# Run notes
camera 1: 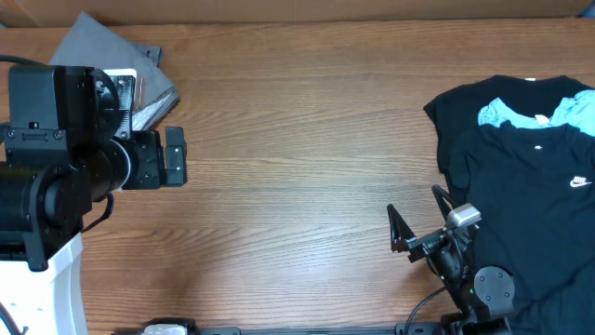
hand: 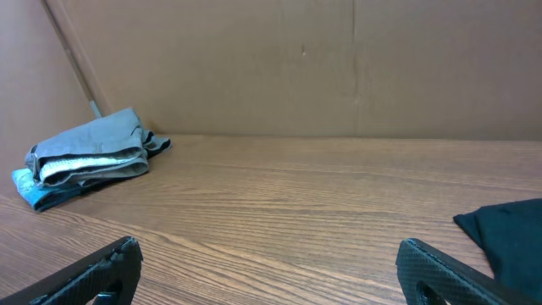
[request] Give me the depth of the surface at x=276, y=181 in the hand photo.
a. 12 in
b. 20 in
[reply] b
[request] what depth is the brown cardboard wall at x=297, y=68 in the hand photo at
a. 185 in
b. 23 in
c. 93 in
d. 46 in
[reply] b
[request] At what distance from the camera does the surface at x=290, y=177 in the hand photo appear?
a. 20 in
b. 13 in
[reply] a
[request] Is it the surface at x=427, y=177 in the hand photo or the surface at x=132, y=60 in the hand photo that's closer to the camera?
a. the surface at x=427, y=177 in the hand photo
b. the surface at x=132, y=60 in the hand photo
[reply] a
